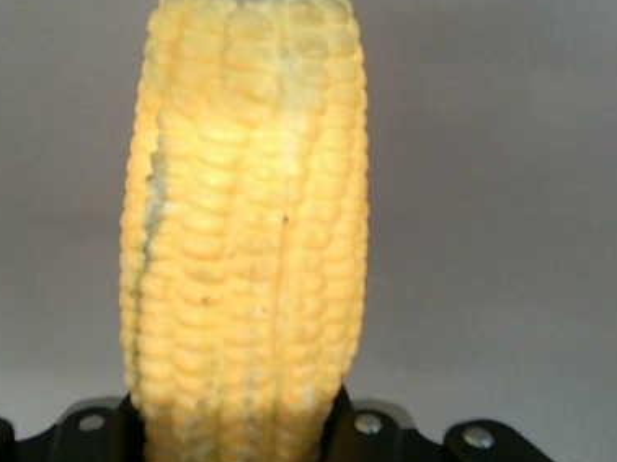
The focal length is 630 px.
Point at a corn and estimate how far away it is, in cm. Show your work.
Location: (247, 186)
Edge pixels: (122, 259), (365, 262)
Size in pixels = sqrt((365 - 122)^2 + (262 - 259)^2) = 243 px
Real size: about 4.4 cm
Depth = focal length * real size / size in pixels = 630 * 4.4 / 243 = 11.4 cm
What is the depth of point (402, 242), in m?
0.262
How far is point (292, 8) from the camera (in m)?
0.111
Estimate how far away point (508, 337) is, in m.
0.285
